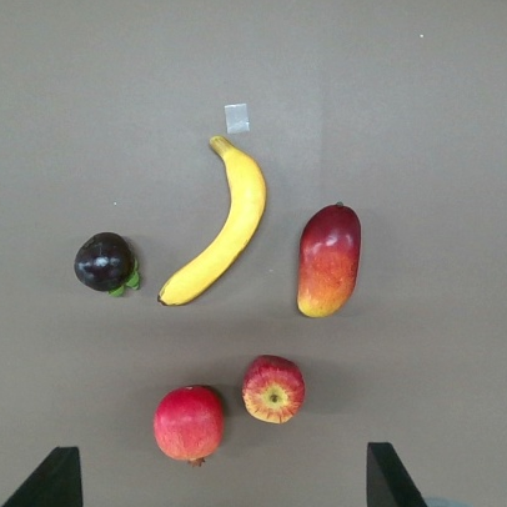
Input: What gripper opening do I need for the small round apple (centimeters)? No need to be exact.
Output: 6 cm.
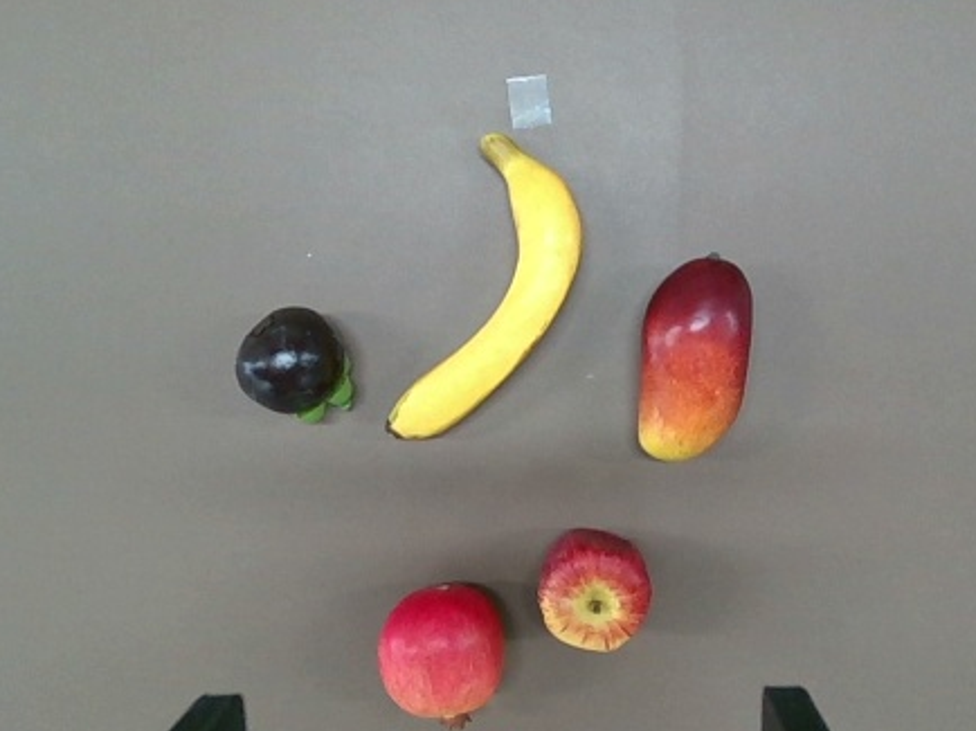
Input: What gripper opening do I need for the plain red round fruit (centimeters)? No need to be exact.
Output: 7 cm.
